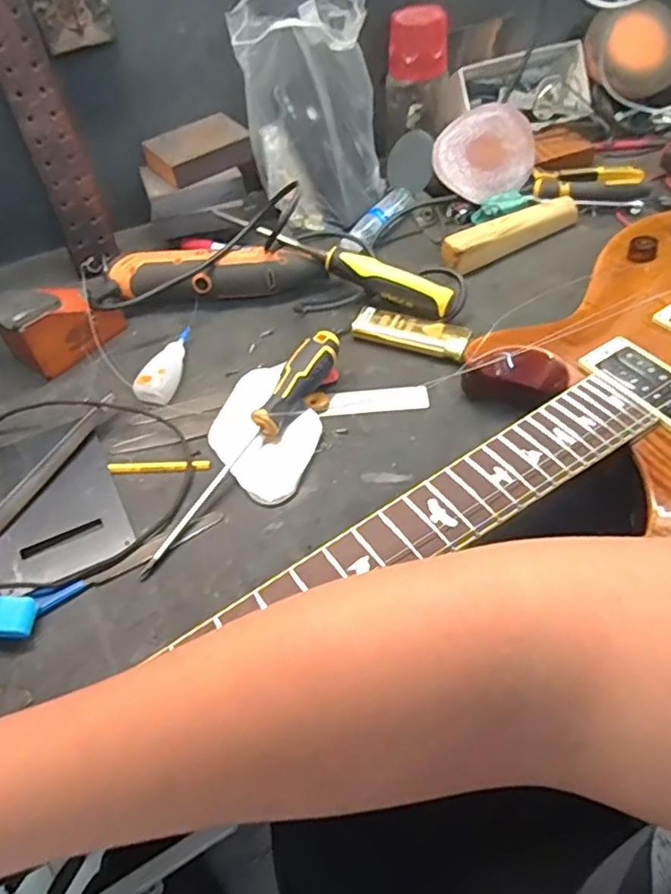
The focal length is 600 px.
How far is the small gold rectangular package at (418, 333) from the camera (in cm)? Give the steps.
Edge pixels: (352, 321), (466, 346)
True size: about 11.0 cm
Size in the image = sqrt((466 - 352)^2 + (346 - 321)^2) = 117 px
Distance from the camera = focal length * true size / size in the image = 600 * 11.0 / 117 = 56.4 cm
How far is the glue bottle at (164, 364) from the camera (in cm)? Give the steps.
Edge pixels: (188, 327), (145, 403)
True size: about 8.1 cm
Size in the image = sqrt((188 - 145)^2 + (403 - 327)^2) = 87 px
Distance from the camera = focal length * true size / size in the image = 600 * 8.1 / 87 = 55.9 cm
